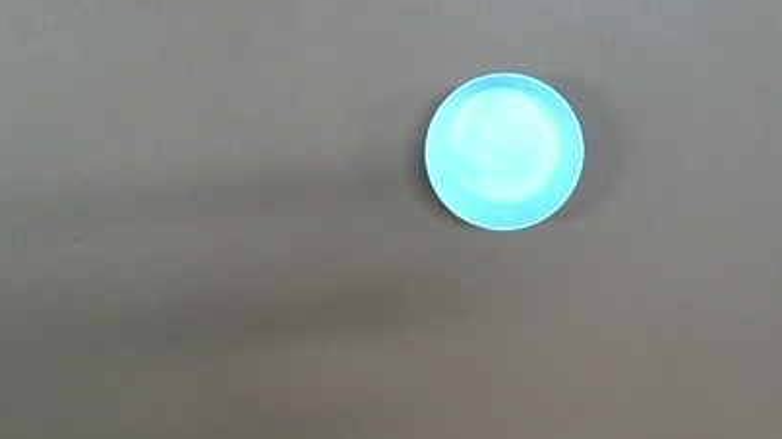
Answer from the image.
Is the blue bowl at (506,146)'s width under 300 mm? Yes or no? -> Yes
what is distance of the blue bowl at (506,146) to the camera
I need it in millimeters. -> 602
